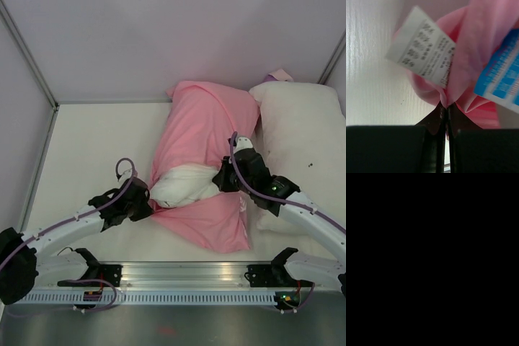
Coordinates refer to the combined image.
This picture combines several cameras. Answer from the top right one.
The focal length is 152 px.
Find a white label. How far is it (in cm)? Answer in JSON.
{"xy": [421, 46], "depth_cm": 11.6}
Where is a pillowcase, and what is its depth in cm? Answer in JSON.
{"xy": [484, 33], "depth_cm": 14.4}
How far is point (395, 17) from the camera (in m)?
0.153
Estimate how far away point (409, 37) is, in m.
0.111
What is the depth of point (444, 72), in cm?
13.2
